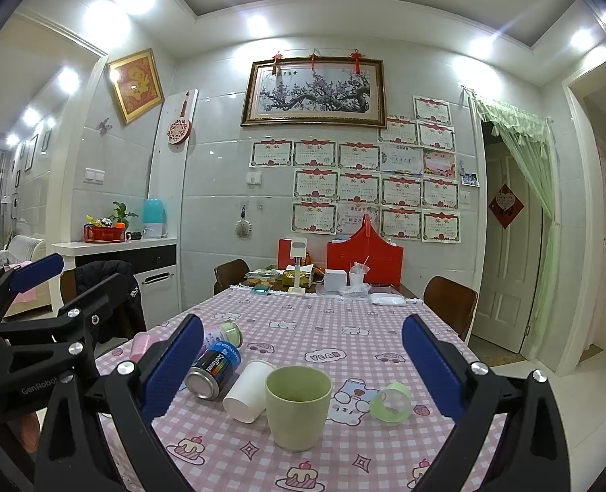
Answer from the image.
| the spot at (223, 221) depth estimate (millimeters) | 1631 |
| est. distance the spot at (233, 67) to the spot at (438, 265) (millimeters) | 2112 |
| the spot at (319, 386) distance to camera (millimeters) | 280 |
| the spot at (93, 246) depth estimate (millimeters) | 911 |
